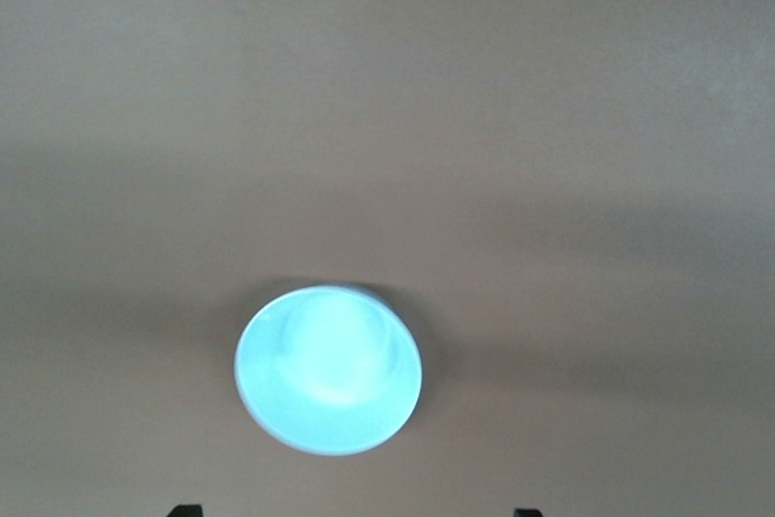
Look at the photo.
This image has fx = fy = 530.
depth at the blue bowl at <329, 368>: 38.3 centimetres
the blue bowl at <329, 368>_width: 12.2 centimetres
